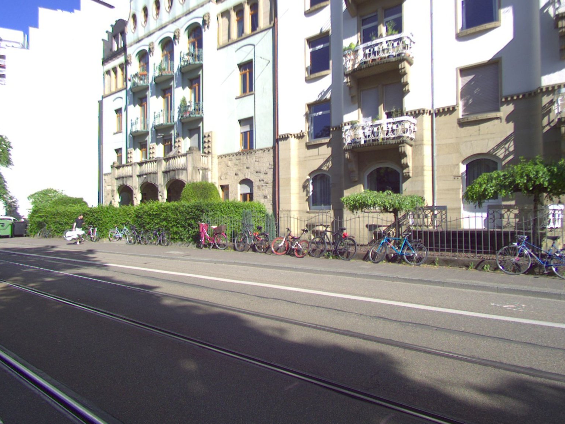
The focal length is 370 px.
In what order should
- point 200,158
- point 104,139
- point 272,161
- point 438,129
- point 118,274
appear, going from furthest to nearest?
point 104,139 > point 200,158 > point 272,161 > point 438,129 > point 118,274

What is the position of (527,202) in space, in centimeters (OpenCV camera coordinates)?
(912, -37, 1442)

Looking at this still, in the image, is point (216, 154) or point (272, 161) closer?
point (272, 161)

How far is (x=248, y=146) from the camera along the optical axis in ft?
74.7

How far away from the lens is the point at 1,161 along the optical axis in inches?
1412

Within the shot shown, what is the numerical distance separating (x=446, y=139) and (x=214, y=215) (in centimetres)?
1048

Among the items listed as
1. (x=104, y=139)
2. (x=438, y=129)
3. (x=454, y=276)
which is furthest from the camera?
(x=104, y=139)

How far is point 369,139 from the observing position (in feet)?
54.0

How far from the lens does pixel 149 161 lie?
972 inches

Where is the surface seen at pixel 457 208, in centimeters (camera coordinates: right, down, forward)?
(719, -16, 1575)

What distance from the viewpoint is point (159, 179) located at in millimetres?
24340

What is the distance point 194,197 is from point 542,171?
44.5 ft

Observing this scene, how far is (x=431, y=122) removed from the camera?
16306 mm

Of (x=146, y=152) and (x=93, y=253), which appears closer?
(x=93, y=253)

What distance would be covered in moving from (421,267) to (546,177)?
375 cm

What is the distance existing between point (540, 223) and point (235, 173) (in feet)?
51.6

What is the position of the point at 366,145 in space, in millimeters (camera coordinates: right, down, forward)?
(3653, -2822, 16477)

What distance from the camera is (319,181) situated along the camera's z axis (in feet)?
66.6

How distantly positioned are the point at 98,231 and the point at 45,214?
26.0 feet

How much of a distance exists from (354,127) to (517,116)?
19.9 ft

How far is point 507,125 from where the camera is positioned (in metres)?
14.8

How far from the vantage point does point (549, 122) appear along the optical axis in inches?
540

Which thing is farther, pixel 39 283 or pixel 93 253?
pixel 93 253
